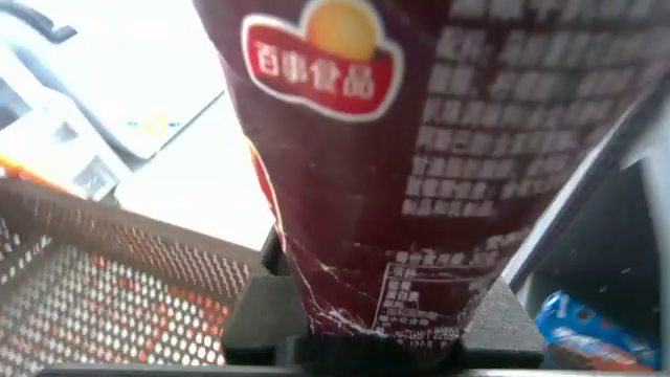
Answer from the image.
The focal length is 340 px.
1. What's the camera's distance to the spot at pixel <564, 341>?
Around 19.2 inches.
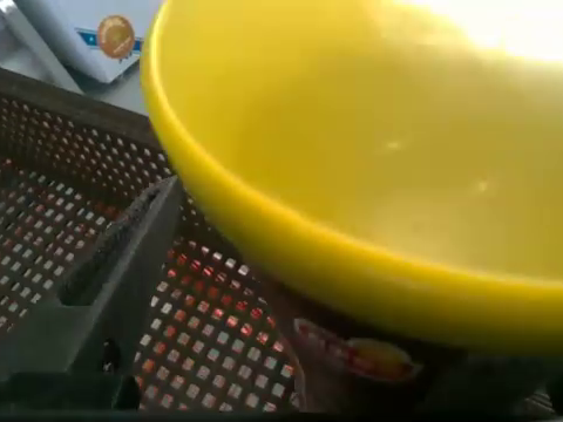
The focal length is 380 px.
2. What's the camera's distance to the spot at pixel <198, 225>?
Around 10.1 inches.
